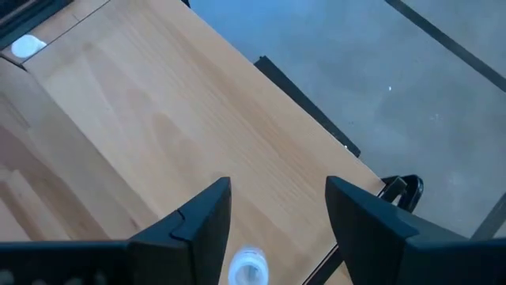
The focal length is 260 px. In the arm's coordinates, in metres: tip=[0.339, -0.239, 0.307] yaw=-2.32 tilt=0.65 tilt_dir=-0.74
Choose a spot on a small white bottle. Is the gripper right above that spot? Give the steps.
Small white bottle: at (248, 269)
Going straight down, the gripper lands at: (269, 206)
Error right in the image ~ -0.019 m
Error up in the image ~ -0.052 m
Image right, in the arm's axes = (cos(yaw), sin(yaw)) = (cos(-2.32), sin(-2.32)) = (-0.681, -0.732)
Image up, in the arm's axes = (-sin(yaw), cos(yaw)) = (0.732, -0.681)
Move = error right * image right + error up * image up = -0.019 * (-0.681, -0.732) + (-0.052) * (0.732, -0.681) = (-0.025, 0.049) m
Goal = tip + move = (0.339, -0.239) + (-0.025, 0.049) = (0.314, -0.190) m
Length of the move = sqrt((-0.025)**2 + 0.049**2) = 0.055 m
Lined up (within 0.02 m)? 0.055 >= 0.02, so no
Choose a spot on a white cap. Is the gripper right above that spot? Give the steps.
White cap: at (27, 44)
Going straight down, the gripper lands at: (269, 206)
Error right in the image ~ -0.294 m
Error up in the image ~ 0.187 m
Image right, in the arm's axes = (cos(yaw), sin(yaw)) = (cos(-2.32), sin(-2.32)) = (-0.681, -0.732)
Image up, in the arm's axes = (-sin(yaw), cos(yaw)) = (0.732, -0.681)
Move = error right * image right + error up * image up = -0.294 * (-0.681, -0.732) + 0.187 * (0.732, -0.681) = (0.337, 0.088) m
Goal = tip + move = (0.339, -0.239) + (0.337, 0.088) = (0.676, -0.151) m
Length of the move = sqrt(0.337**2 + 0.088**2) = 0.348 m
Lined up (within 0.02 m)? 0.348 >= 0.02, so no
